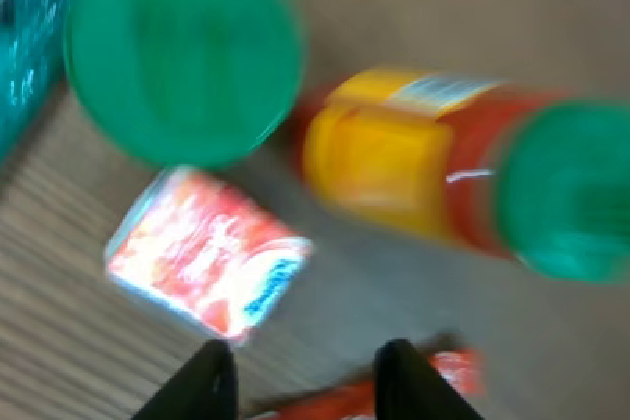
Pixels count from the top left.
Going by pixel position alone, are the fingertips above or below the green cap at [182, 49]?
The fingertips appear below the green cap at [182, 49] in the photo.

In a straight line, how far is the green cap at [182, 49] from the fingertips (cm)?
Estimated at 9.2 centimeters.

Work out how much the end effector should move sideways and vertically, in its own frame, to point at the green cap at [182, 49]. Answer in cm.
Move the gripper 3.5 centimeters left and 4.5 centimeters up.

